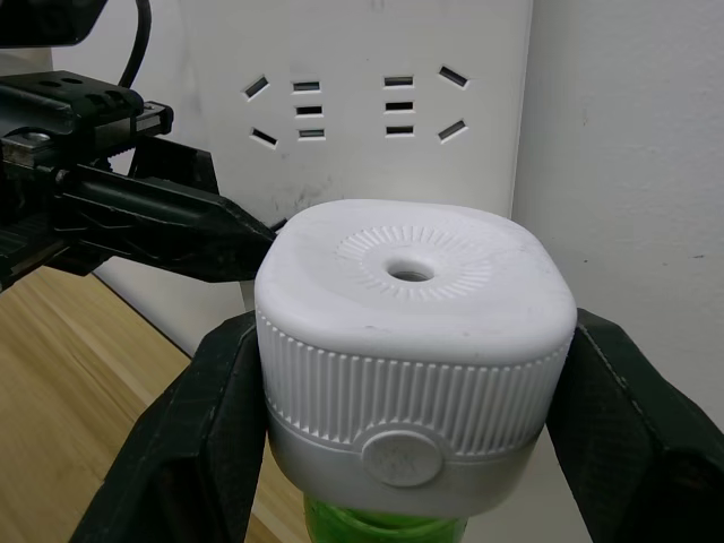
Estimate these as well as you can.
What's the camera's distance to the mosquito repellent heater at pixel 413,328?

Approx. 6.6 cm

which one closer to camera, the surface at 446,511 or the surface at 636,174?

The surface at 446,511

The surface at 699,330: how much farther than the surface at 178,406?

Approx. 8.5 cm

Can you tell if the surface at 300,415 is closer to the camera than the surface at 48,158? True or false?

True

